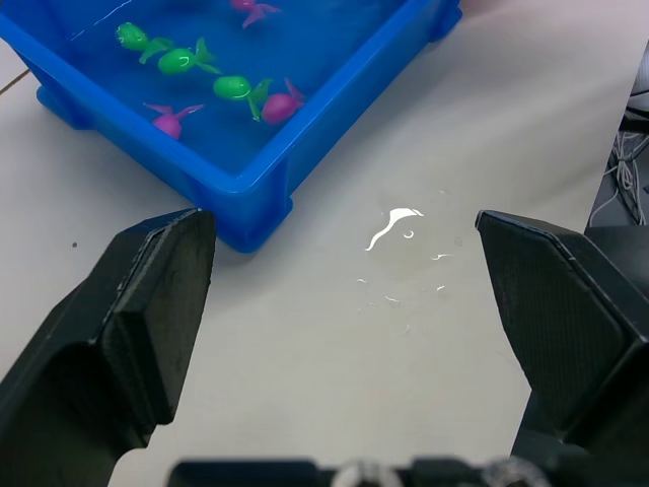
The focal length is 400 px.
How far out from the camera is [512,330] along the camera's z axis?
0.276 feet

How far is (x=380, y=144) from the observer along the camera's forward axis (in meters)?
0.280

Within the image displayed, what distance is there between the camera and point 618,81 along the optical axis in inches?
12.80

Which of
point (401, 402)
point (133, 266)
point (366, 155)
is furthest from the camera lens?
point (366, 155)

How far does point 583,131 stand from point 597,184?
0.154 ft

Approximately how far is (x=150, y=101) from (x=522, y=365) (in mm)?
266

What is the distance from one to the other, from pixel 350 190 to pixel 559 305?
7.90 inches

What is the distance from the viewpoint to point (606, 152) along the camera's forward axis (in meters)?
0.296

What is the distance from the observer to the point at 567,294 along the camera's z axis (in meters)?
0.067

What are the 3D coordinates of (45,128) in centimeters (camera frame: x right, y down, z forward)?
(-18.9, -7.7, 26.5)

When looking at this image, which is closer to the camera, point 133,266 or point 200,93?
point 133,266

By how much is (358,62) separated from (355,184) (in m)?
0.077

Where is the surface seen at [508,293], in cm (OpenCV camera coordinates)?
(4.0, 1.1, 8.6)

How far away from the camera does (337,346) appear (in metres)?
0.221

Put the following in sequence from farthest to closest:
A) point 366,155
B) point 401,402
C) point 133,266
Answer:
point 366,155
point 401,402
point 133,266

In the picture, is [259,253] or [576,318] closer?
[576,318]

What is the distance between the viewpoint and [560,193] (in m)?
0.275

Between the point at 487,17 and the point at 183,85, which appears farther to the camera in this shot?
the point at 487,17

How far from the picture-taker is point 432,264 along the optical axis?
0.802 feet

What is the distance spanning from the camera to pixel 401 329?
0.227 metres

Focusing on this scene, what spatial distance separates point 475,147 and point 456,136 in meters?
0.015

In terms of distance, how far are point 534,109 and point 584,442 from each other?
0.986 ft

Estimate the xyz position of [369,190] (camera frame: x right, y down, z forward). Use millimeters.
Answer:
(29, -35, 264)
